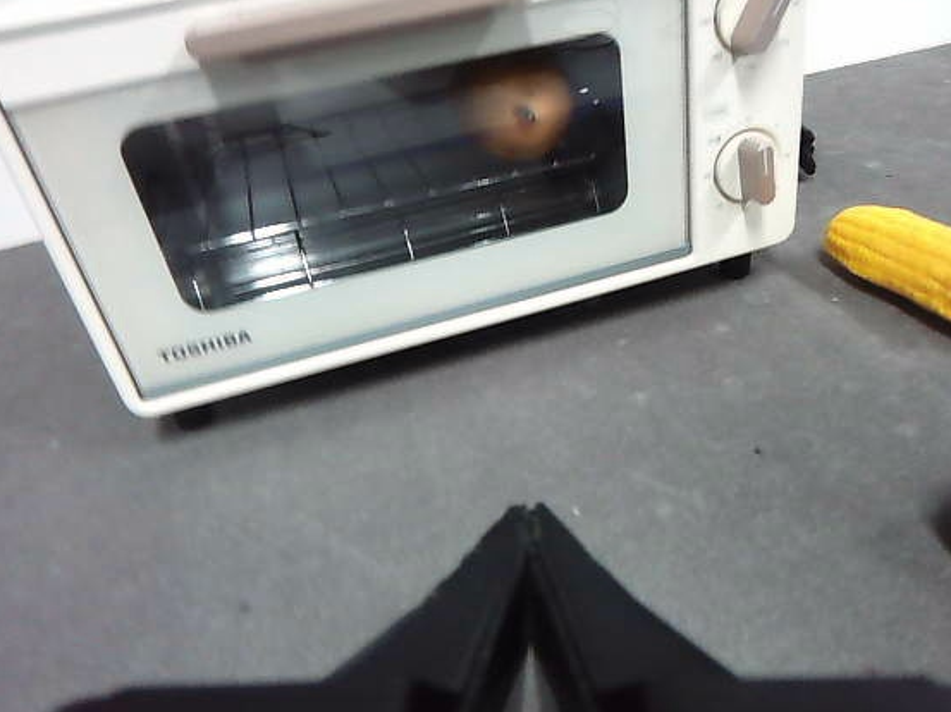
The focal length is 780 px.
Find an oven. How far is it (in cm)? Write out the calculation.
Pixel: (396, 288)
Edges: (35, 219), (804, 29)
Size in the image = √((804 − 35)² + (219 − 29)²) = 792 px
Physical size ≈ 35.3 cm
Depth = focal length × physical size ÷ size in the image = 780 × 35.3 ÷ 792 = 34.8 cm
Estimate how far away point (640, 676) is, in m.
0.078
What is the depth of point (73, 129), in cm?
30.6
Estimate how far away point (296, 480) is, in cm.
35.9
